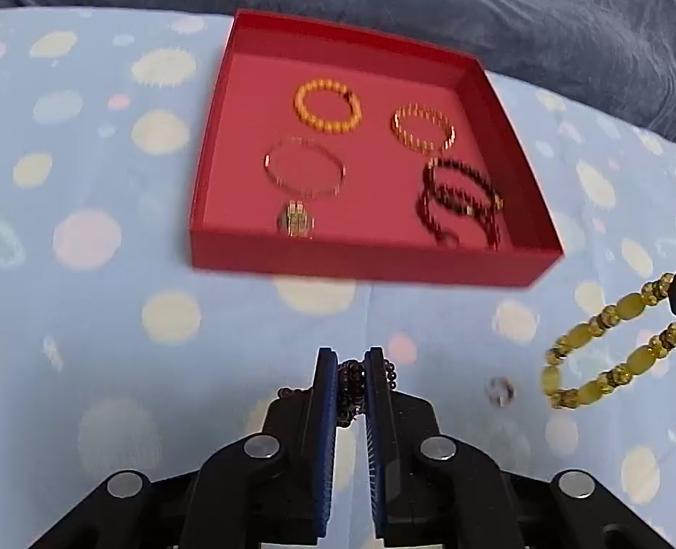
how far away is the spot at (639, 503) from the spot at (245, 452)
Measure in m. Format: JSON
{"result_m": 0.320}
What depth would a depth sensor at the camera report for the spot at (476, 98), in m? Format: JSON
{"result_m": 0.395}
Give the depth of the spot at (639, 503) relative to the camera. Measure in m. Format: JSON
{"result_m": 0.243}
What's the z-distance of the spot at (603, 222) from the camera, in m? Format: JSON
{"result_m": 0.389}
Seen from the camera, which is farther off, the spot at (485, 191) or the spot at (245, 452)? Format: JSON
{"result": "spot at (485, 191)"}
Can you tell me whether the spot at (531, 181) or the spot at (653, 237) is closer to the camera? Format: JSON
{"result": "spot at (531, 181)"}
